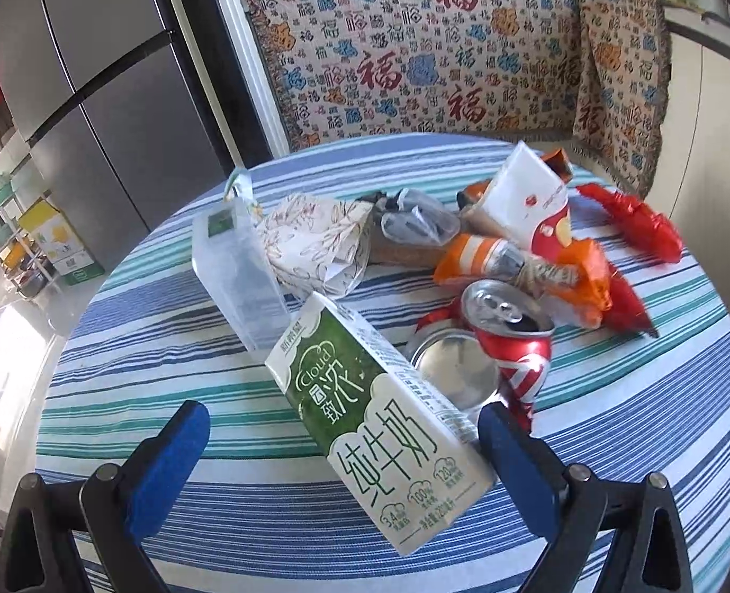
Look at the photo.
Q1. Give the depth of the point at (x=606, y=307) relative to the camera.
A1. approximately 5.8 in

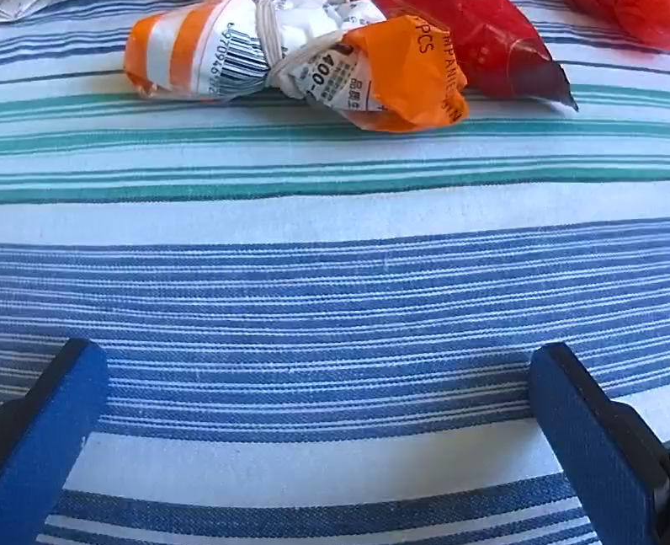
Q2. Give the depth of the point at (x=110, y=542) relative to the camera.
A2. approximately 3.8 in

